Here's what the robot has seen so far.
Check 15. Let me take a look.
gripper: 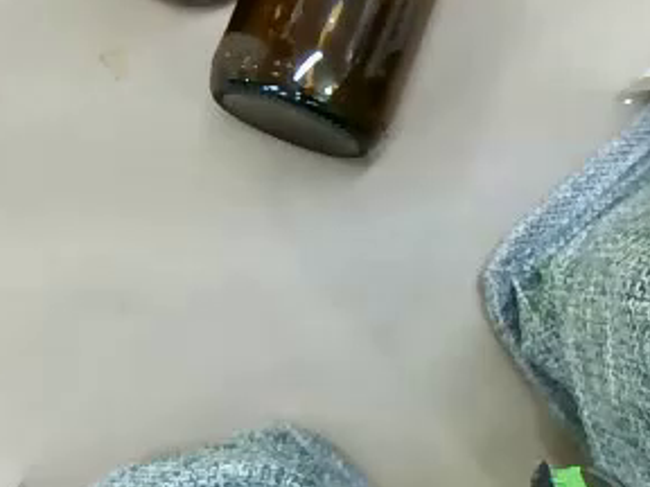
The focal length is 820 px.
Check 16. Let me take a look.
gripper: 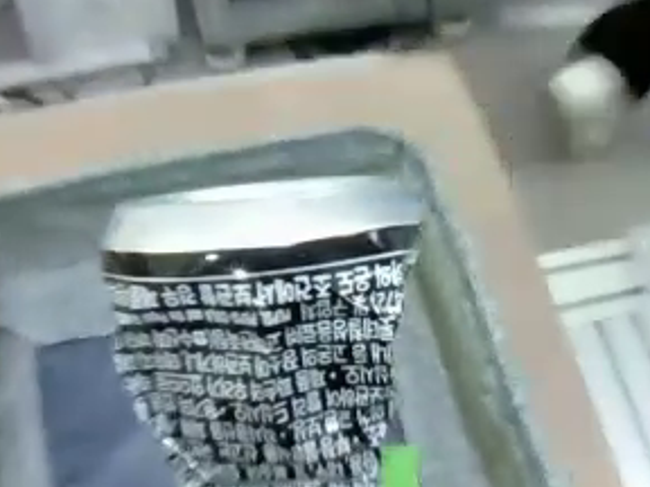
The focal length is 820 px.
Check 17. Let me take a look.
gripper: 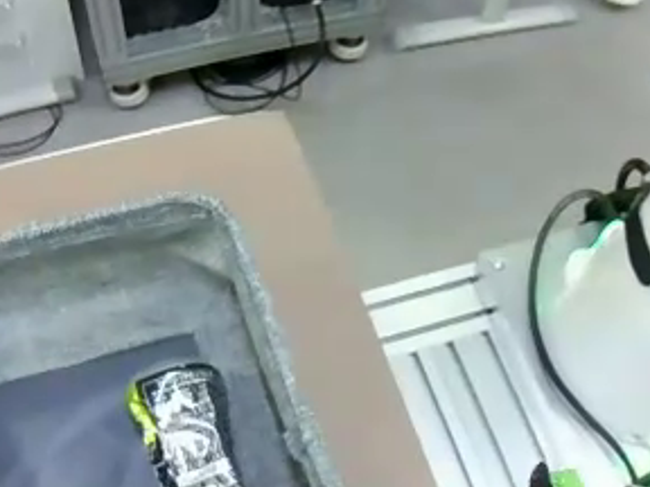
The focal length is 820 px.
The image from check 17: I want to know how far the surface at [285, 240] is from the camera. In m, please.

In camera coordinates, the surface at [285, 240] has a depth of 0.492 meters.

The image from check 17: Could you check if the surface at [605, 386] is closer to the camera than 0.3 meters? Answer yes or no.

no

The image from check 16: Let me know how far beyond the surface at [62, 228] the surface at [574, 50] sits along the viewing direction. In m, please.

The front-to-back separation from the surface at [62, 228] back to the surface at [574, 50] is 1.197 meters.

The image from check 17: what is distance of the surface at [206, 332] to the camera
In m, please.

The surface at [206, 332] lies at roughly 0.437 meters from the camera.

